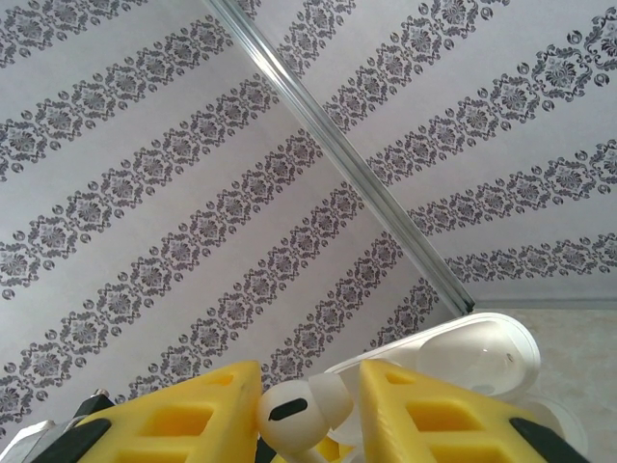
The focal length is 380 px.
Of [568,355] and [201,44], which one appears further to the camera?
[201,44]

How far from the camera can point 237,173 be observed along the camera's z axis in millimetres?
684

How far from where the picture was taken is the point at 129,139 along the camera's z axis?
2.014ft

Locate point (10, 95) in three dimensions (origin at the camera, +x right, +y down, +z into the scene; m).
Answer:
(-0.439, -0.207, 0.552)

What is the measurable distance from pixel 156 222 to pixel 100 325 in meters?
0.176

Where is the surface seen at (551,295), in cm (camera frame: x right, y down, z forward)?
(42.8, 10.6, 66.1)

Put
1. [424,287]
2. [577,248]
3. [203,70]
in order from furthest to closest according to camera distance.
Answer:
[424,287]
[203,70]
[577,248]

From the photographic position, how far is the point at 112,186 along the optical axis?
593mm

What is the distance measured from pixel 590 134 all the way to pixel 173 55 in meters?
0.649

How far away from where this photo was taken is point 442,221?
2.399ft

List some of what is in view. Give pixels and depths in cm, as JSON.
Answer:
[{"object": "white earbud", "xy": [298, 410], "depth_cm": 7.9}]

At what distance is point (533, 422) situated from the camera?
0.062 metres

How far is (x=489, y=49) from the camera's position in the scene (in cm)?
47.1

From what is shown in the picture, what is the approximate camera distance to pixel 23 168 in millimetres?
546

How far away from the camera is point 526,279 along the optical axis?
681 mm

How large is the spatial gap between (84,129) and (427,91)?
20.95 inches

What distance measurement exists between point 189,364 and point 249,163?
0.359 meters

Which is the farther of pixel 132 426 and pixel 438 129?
pixel 438 129
